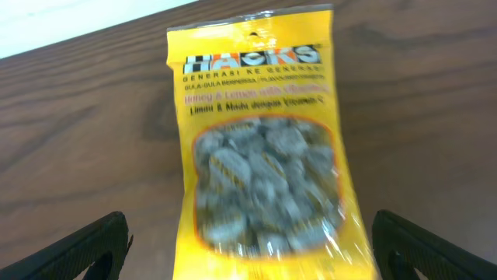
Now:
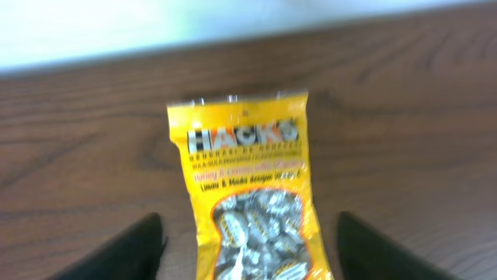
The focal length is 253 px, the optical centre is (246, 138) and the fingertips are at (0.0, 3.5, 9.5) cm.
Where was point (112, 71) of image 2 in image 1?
[109, 37]
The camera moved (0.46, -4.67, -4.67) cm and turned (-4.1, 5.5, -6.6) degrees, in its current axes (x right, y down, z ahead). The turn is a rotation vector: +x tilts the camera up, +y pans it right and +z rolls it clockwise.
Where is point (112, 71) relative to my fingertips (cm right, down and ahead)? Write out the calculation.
In image 1: (109, 37)
Lens distortion: small
Corrected for the turn = (109, 37) rotated by (4.1, -5.5, 6.6) degrees = (85, -10)
Parallax in y = -10 - 71 = -81 px
Pixels from centre = -10 - 138 = -148 px
Depth = (focal length · move down - pixels from centre · move ahead) / parallax = (253 · (-4.67) - (-148) · (-4.67)) / (-81) = (-1181.51 - 691.16) / (-81) = -1872.67 / (-81) = 23.1 cm
Right of the camera ≈ -12.4 cm
Down from the camera ≈ -6.2 cm
From the fingertips = (right, down, depth) - fingertips = (-12.4, -6.2, 23.1) - (0.0, 3.5, 9.5) = (-12.4, -9.7, 13.6) cm
Between the fingers? no
